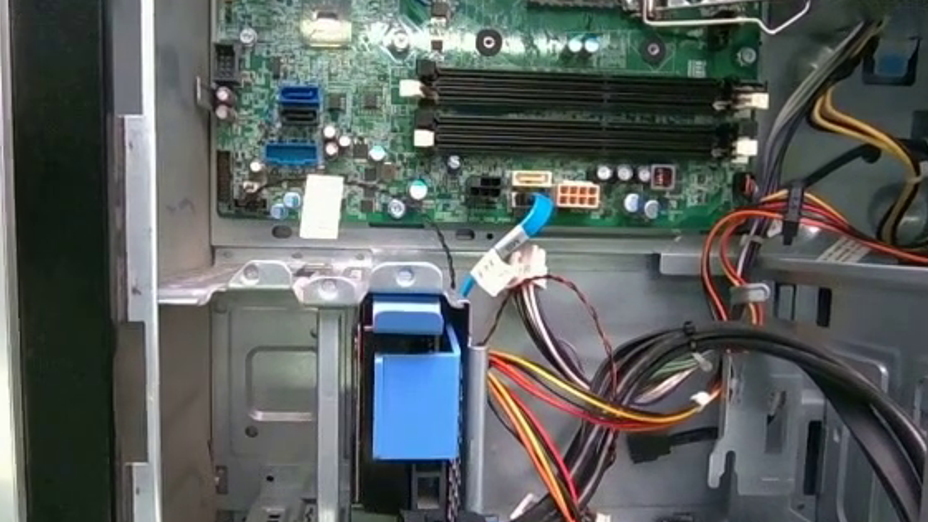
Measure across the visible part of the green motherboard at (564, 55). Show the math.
Actual span ≈ 24.1 cm
Opposite edges: (214, 55), (758, 55)
Span in pixels = 758 - 214 = 544 px
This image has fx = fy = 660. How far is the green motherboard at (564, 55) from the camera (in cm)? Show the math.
Depth = focal length × actual span / span in pixels = 660 × 24.1 / 544 = 29.2 cm
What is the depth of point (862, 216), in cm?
31.6
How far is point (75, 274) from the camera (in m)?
0.14
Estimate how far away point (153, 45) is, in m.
0.14
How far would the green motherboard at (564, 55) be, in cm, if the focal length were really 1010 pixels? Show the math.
Depth = focal length × actual span / span in pixels = 1010 × 24.1 / 544 = 44.7 cm
